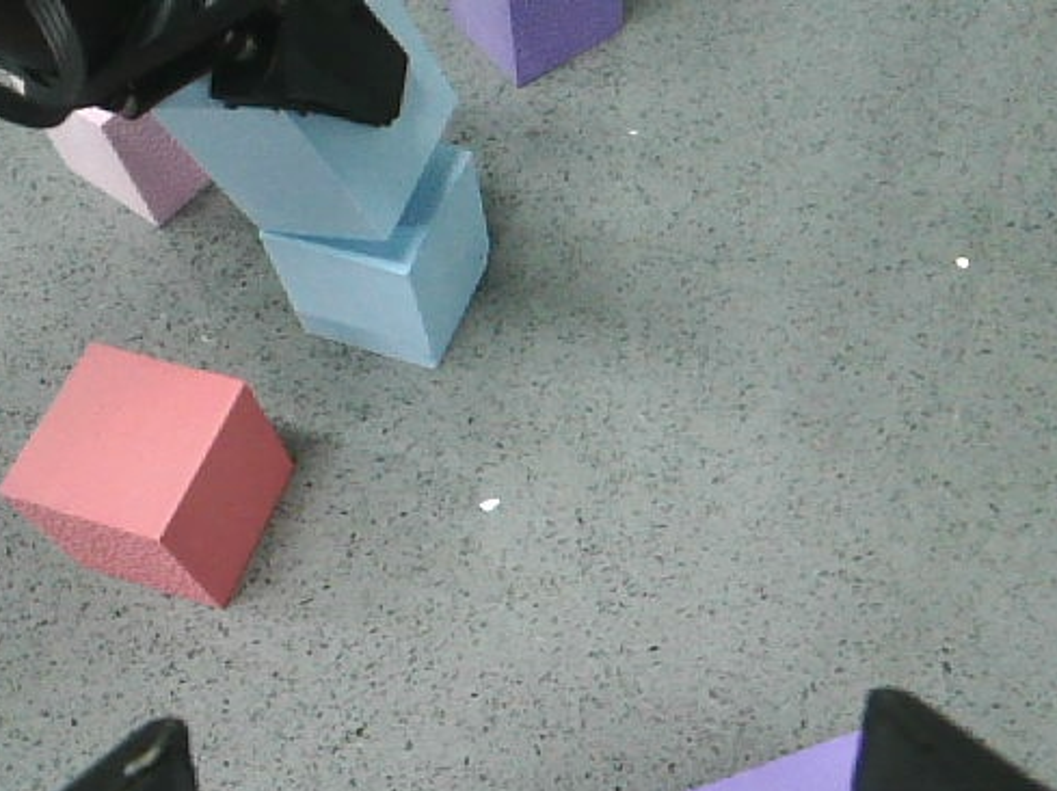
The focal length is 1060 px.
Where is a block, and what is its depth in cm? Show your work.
Location: (156, 465)
Edge pixels: (45, 417), (265, 522)
Size in the image = sqrt((265 - 45)^2 + (522 - 417)^2) = 244 px
Actual size: about 8.2 cm
Distance = focal length * actual size / size in the image = 1060 * 8.2 / 244 = 35.6 cm
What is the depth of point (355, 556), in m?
0.389
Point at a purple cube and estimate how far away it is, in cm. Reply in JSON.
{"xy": [530, 37], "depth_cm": 47.2}
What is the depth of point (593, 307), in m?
0.432
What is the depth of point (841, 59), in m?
0.483
